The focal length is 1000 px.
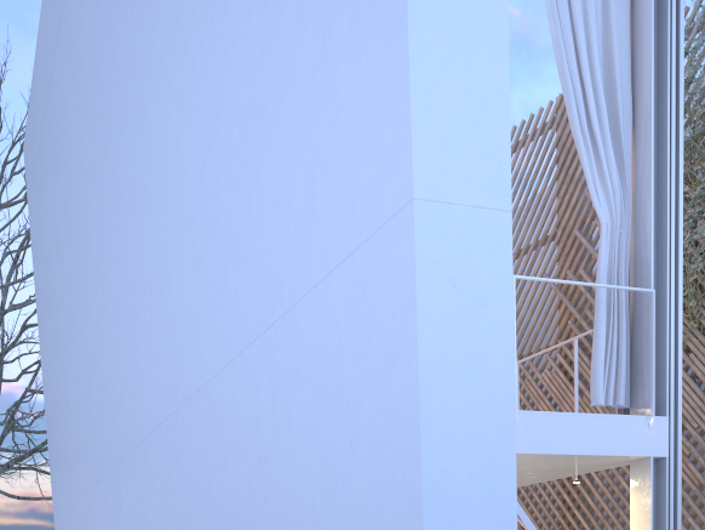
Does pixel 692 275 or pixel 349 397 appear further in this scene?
pixel 692 275

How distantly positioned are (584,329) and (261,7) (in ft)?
17.1

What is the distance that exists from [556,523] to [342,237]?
5.76 metres

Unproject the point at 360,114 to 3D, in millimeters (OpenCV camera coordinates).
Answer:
(18, -254, 2173)

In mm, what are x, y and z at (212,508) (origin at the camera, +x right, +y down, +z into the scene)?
(-460, 719, 3244)

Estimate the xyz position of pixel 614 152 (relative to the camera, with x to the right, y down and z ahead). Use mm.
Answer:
(1086, -432, 4684)

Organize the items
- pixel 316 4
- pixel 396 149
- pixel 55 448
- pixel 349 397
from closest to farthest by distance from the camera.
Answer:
pixel 396 149, pixel 349 397, pixel 316 4, pixel 55 448

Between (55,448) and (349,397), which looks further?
(55,448)

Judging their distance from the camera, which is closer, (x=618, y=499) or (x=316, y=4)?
(x=316, y=4)

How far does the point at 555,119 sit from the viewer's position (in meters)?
8.40

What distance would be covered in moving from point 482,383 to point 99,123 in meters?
3.84

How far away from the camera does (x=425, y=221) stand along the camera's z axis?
6.25 feet

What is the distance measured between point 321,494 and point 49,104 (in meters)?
5.67

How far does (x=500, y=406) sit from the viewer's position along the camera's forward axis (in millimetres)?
1866

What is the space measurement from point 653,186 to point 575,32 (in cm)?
65

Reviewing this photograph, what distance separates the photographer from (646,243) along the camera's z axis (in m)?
4.49

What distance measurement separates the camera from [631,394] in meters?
4.41

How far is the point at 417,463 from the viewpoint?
5.90ft

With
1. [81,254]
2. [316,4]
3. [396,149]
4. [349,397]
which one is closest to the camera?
[396,149]

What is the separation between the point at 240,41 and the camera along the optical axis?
119 inches

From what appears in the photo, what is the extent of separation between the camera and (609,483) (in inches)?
275

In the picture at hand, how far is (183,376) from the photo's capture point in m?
3.66

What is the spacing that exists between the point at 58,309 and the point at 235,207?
15.7ft
